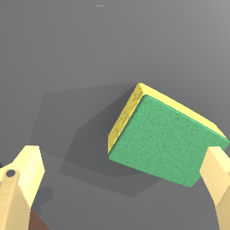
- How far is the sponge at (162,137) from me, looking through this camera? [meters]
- I'd say 0.156 meters.
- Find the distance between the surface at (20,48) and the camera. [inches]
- Maybe 6.0 inches.
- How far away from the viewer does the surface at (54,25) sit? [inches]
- It's roughly 5.8 inches from the lens.
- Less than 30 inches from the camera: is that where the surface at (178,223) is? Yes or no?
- Yes.
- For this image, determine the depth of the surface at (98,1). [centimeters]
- 13.9 centimeters, roughly.
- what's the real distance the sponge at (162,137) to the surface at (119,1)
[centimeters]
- Somewhere around 12.1 centimeters.
